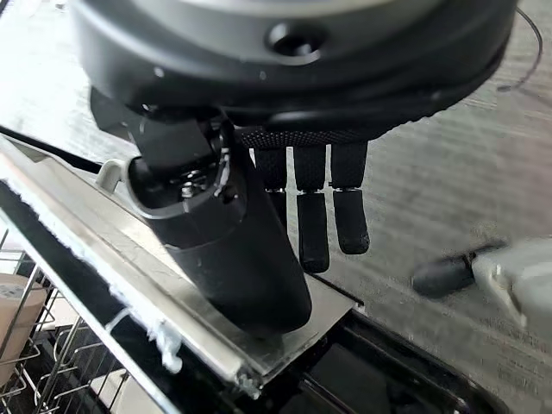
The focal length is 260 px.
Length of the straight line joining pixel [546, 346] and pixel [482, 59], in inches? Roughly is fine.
26 in

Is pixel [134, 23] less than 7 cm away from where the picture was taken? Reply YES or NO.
YES

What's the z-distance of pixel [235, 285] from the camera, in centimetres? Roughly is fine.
8 cm

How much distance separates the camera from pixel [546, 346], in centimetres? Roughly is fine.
46 cm

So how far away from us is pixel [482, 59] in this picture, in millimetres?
50 mm

